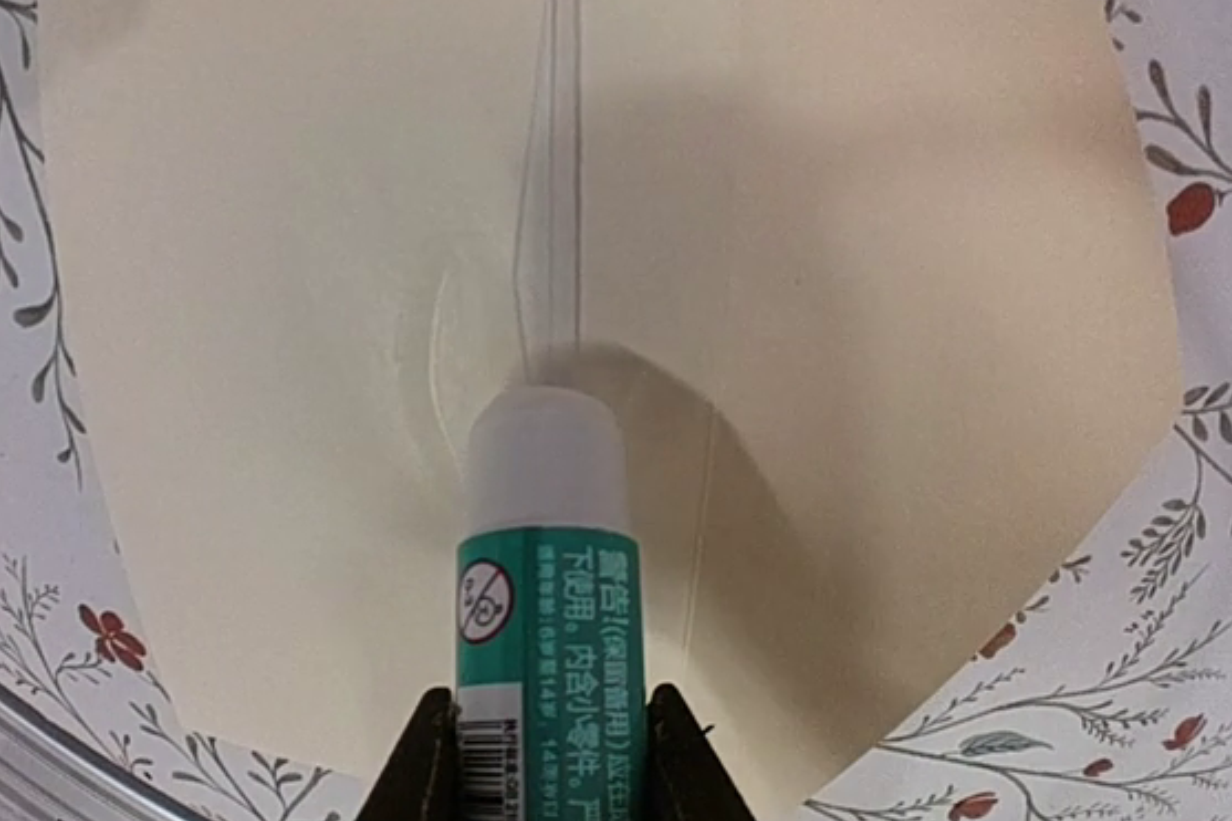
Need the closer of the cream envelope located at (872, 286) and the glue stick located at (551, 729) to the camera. The glue stick.
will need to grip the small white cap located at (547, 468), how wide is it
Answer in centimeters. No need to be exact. Approximately 2 cm.
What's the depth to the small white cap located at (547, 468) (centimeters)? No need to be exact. Approximately 9 cm.
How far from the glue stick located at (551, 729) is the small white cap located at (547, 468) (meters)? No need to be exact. Approximately 0.03 m.
